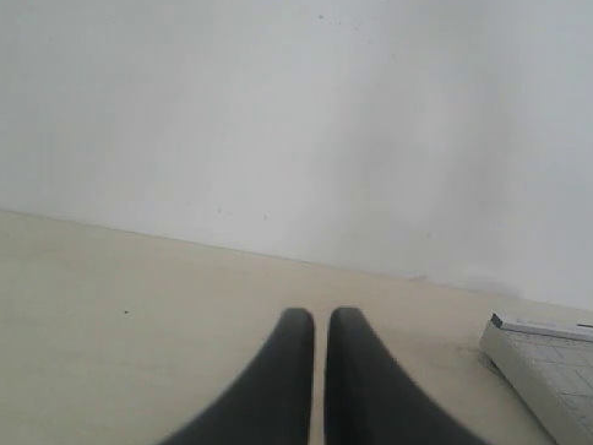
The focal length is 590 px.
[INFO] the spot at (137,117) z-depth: 62.8 centimeters
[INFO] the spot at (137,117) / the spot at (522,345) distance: 46.2 centimeters
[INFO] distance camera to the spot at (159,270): 62.2 centimeters
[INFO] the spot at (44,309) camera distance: 51.4 centimeters
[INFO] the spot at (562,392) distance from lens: 53.2 centimeters
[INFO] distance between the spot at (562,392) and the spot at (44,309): 46.2 centimeters
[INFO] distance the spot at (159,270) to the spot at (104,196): 11.0 centimeters
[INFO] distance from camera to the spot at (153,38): 59.8 centimeters
